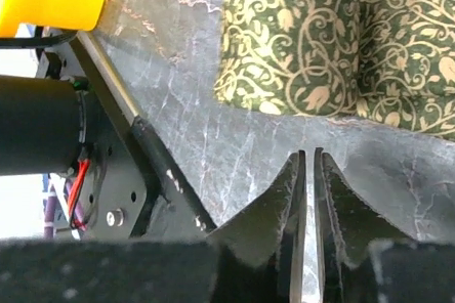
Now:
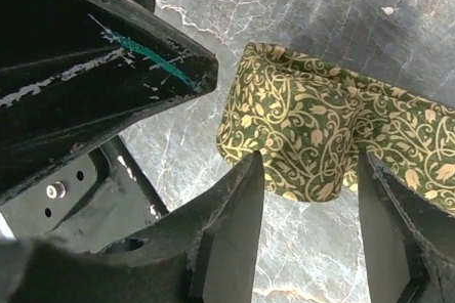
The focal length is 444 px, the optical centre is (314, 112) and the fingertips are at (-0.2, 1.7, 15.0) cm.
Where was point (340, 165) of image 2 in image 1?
[334, 65]
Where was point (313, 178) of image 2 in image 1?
[293, 78]
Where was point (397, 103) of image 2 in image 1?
out of view
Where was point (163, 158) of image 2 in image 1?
[203, 158]
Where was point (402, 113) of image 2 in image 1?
out of view
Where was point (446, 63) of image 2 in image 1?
out of view
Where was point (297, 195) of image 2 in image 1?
[277, 104]
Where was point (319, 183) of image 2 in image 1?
[303, 85]
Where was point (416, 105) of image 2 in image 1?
out of view
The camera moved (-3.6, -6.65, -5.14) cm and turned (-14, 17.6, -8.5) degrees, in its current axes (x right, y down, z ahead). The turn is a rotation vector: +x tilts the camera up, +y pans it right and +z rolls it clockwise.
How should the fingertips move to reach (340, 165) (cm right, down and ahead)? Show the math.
Same point in image 1: (334, 65)
Lens distortion: small
With the camera's turn undone = (334, 65) rotated by (14, -17.6, 8.5) degrees = (208, -61)
Disparity in y = -61 − 165 = -226 px
Pixels from centre = -61 − 112 = -173 px
Depth = (focal length × move down − pixels from centre × move ahead) ÷ disparity = (444 × (-6.65) − (-173) × (-5.14)) ÷ (-226) = (-2952.6 − 889.22) ÷ (-226) = -3841.82 ÷ (-226) = 17.0 cm
Right of the camera = (x − centre x) × depth ÷ focal length = (340 − 314) × 17.0 ÷ 444 = 1.0 cm
Down from the camera = (y − centre y) × depth ÷ focal length = (165 − 112) × 17.0 ÷ 444 = 2.0 cm
From the fingertips = (right, down, depth) − fingertips = (1.0, 2.0, 17.0) − (-0.2, 1.7, 15.0) = (1.2, 0.3, 2.0) cm
Between the fingers? no
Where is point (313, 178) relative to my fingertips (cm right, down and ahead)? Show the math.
Same point in image 1: (293, 78)
Lens distortion: small
With the camera's turn undone = (293, 78) rotated by (14, -17.6, 8.5) degrees = (159, -56)
Disparity in y = -56 − 178 = -234 px
Pixels from centre = -56 − 112 = -168 px
Depth = (focal length × move down − pixels from centre × move ahead) ÷ disparity = (444 × (-6.65) − (-168) × (-5.14)) ÷ (-234) = (-2952.6 − 863.52) ÷ (-234) = -3816.12 ÷ (-234) = 16.3 cm
Right of the camera = (x − centre x) × depth ÷ focal length = (313 − 314) × 16.3 ÷ 444 = 0.0 cm
Down from the camera = (y − centre y) × depth ÷ focal length = (178 − 112) × 16.3 ÷ 444 = 2.4 cm
From the fingertips = (right, down, depth) − fingertips = (0.0, 2.4, 16.3) − (-0.2, 1.7, 15.0) = (0.2, 0.7, 1.3) cm
Between the fingers? maybe
